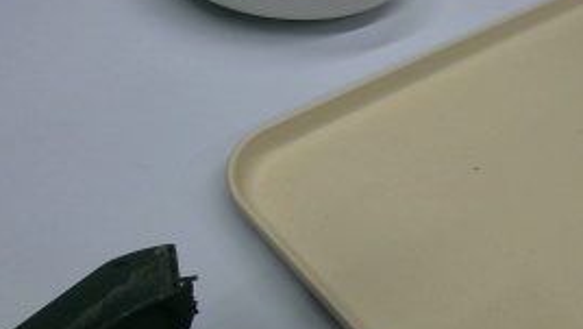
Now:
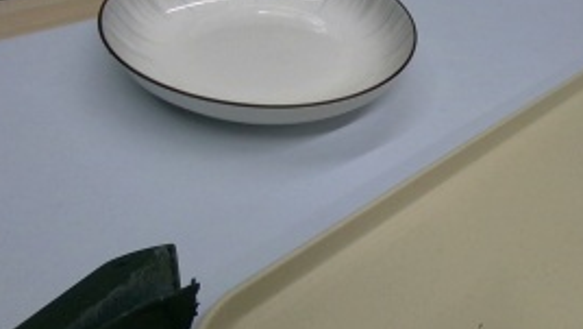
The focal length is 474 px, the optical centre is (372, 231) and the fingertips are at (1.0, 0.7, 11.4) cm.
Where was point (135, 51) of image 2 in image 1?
out of view
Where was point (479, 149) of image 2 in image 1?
[483, 42]
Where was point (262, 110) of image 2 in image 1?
out of view
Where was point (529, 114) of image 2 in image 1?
[532, 17]
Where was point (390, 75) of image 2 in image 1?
out of view
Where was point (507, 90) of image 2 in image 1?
[515, 3]
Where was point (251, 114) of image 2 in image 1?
[271, 2]
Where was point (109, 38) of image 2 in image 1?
out of view
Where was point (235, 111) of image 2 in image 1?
out of view
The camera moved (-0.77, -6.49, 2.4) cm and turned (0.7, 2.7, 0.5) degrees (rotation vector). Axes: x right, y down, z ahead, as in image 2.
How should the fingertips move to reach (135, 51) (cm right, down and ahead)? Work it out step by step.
Match in image 1: out of view, so can't triangulate
Depth by eye ≈ 27.4 cm
Right of the camera = (x - centre x) * depth / focal length = (135 - 372) * 27.4 / 474 = -13.7 cm
Down from the camera = (y - centre y) * depth / focal length = (51 - 231) * 27.4 / 474 = -10.4 cm
From the fingertips = (right, down, depth) - fingertips = (-13.7, -10.4, 27.4) - (1.0, 0.7, 11.4) = (-14.7, -11.1, 16.0) cm
Between the fingers? no
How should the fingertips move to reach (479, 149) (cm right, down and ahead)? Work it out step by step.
Match in image 1: (483, 42)
Lens distortion: small
With the camera's turn undone = (483, 42) rotated by (-0.7, -2.7, -0.5) degrees = (458, 50)
Parallax in y = 50 - 149 = -99 px
Pixels from centre = 50 - 231 = -181 px
Depth = (focal length * move down - pixels from centre * move ahead) / parallax = (474 * (-6.49) - (-181) * 2.4) / (-99) = (-3076.26 - (-434.4)) / (-99) = -2641.86 / (-99) = 26.7 cm
Right of the camera = (x - centre x) * depth / focal length = (479 - 372) * 26.7 / 474 = 6.0 cm
Down from the camera = (y - centre y) * depth / focal length = (149 - 231) * 26.7 / 474 = -4.6 cm
From the fingertips = (right, down, depth) - fingertips = (6.0, -4.6, 26.7) - (1.0, 0.7, 11.4) = (5.0, -5.3, 15.3) cm
Between the fingers? no
